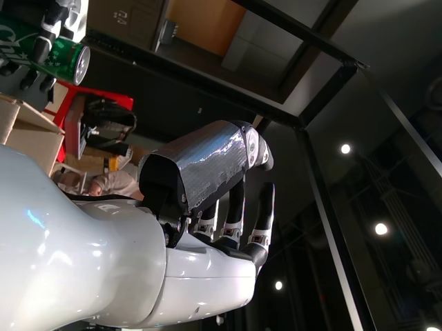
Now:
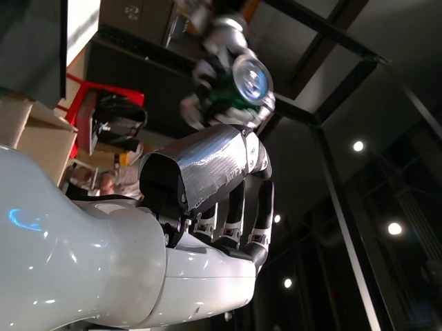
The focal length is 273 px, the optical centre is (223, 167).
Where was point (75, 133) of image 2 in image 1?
[63, 135]
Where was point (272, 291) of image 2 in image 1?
[263, 293]
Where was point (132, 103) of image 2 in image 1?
[121, 107]
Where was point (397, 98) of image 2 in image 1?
[381, 102]
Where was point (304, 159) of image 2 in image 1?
[293, 162]
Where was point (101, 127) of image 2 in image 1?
[90, 132]
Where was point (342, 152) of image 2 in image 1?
[331, 155]
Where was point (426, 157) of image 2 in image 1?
[410, 159]
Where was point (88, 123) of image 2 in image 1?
[76, 127]
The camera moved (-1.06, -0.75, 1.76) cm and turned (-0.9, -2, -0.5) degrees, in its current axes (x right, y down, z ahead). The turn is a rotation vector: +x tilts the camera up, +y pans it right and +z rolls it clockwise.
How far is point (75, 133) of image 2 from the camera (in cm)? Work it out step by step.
Same point in image 1: (63, 135)
Lens distortion: small
With the camera's turn undone = (63, 135) rotated by (0.9, 2, 0.5) degrees = (76, 130)
Parallax in y = 130 − 133 = -3 px, too small to triangulate
Estimated depth ≈ 47.1 cm
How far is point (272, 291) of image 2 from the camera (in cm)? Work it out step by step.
Same point in image 1: (263, 293)
Lens distortion: small
With the camera's turn undone = (263, 293) rotated by (0.9, 2, 0.5) degrees = (271, 289)
Parallax in y = 289 − 291 = -2 px, too small to triangulate
Estimated depth ≈ 470.6 cm
